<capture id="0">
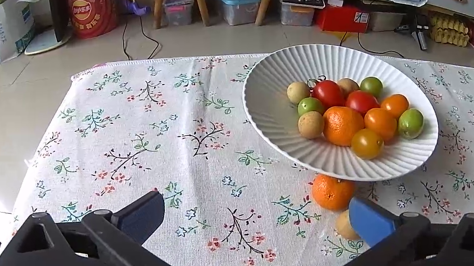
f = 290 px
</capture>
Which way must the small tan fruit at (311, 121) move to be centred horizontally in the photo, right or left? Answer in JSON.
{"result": "left"}
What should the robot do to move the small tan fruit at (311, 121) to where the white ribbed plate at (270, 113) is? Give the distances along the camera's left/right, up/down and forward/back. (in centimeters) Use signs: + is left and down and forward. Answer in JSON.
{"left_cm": 3.7, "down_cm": -0.9, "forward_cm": 2.1}
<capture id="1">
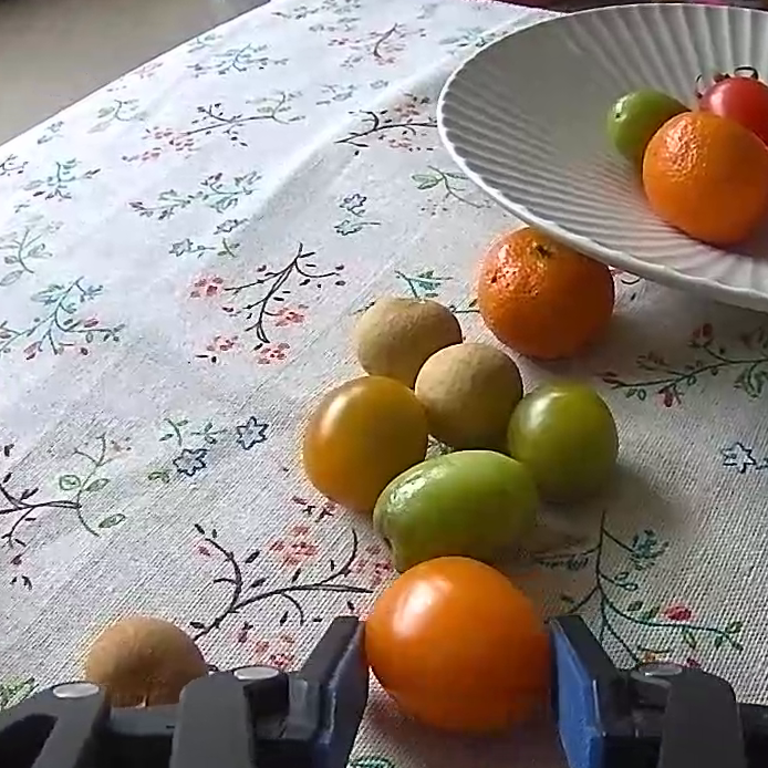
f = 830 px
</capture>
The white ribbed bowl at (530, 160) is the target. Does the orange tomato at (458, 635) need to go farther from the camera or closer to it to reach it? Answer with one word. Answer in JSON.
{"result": "farther"}
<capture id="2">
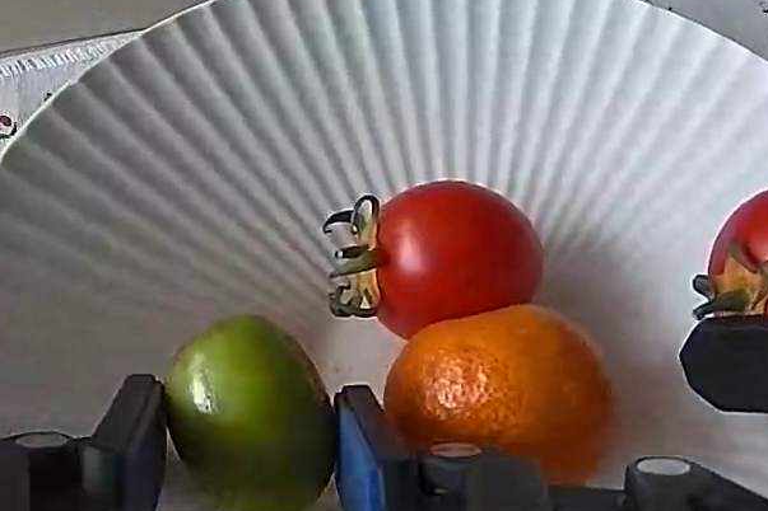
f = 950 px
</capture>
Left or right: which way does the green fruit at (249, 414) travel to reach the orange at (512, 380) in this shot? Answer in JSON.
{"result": "right"}
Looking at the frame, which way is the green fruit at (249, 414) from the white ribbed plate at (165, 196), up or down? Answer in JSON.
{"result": "down"}
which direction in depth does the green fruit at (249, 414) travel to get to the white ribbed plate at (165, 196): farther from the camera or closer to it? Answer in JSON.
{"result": "farther"}
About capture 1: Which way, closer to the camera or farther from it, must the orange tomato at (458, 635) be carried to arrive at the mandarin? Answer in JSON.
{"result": "farther"}
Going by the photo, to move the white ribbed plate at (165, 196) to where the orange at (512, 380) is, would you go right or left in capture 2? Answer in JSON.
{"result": "right"}
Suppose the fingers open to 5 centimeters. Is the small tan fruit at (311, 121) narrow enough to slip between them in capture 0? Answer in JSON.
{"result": true}
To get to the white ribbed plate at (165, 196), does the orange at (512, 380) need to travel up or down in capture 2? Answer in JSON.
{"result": "up"}
